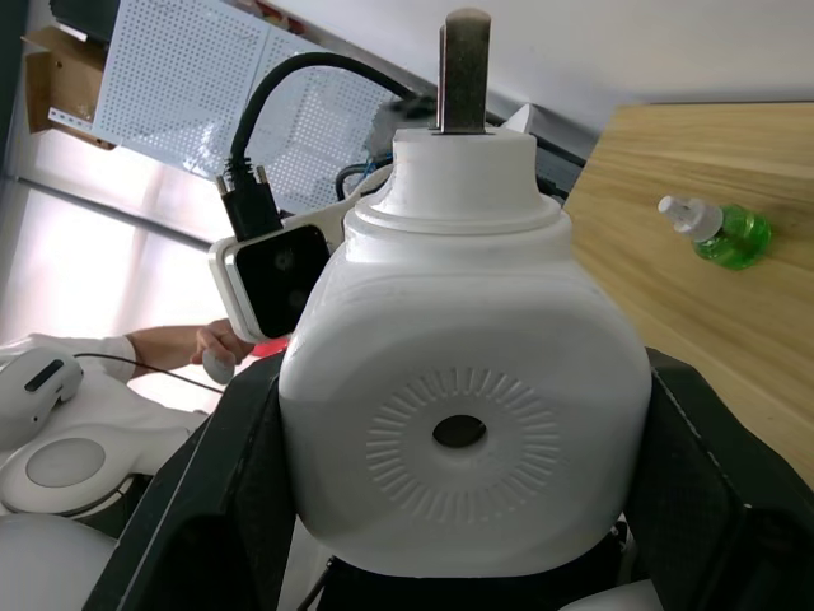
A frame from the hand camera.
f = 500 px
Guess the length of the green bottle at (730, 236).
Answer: 8.1 cm
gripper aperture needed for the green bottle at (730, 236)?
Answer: 4.0 cm
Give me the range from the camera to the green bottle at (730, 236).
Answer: 35.9 cm
